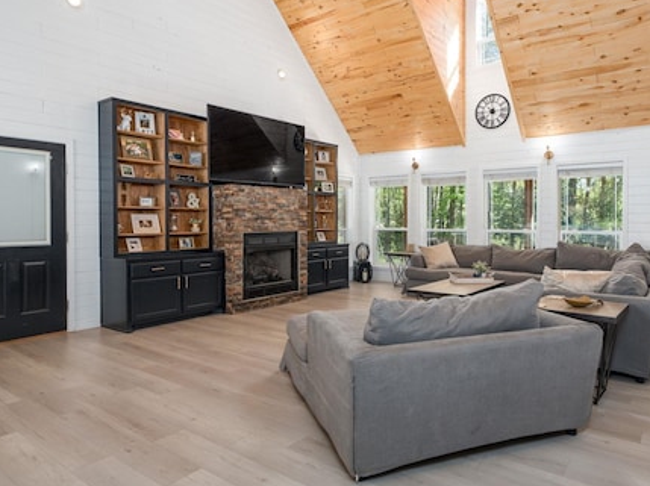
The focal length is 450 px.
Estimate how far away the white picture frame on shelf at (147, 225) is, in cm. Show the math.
Endpoints: (130, 224), (160, 224)
Real size ≈ 36.1 cm
Size in the image = 160 - 130 = 30 px
Depth = focal length * real size / size in the image = 450 * 36.1 / 30 = 541.5 cm
